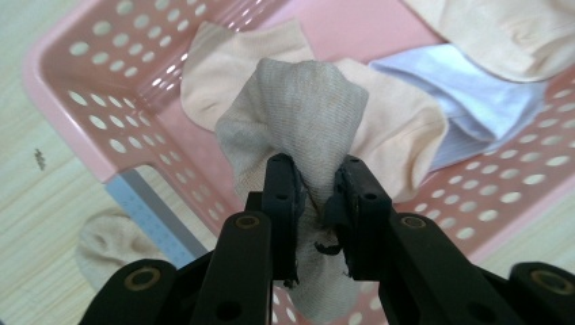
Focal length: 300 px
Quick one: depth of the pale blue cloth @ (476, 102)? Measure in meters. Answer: About 0.18 meters.
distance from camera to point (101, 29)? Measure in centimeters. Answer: About 14 centimeters.
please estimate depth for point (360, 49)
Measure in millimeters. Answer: About 210 millimeters.
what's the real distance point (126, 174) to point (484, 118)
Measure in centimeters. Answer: About 20 centimeters.
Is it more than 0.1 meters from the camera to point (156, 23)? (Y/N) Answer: Y.
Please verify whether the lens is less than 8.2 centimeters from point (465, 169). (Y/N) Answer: N.
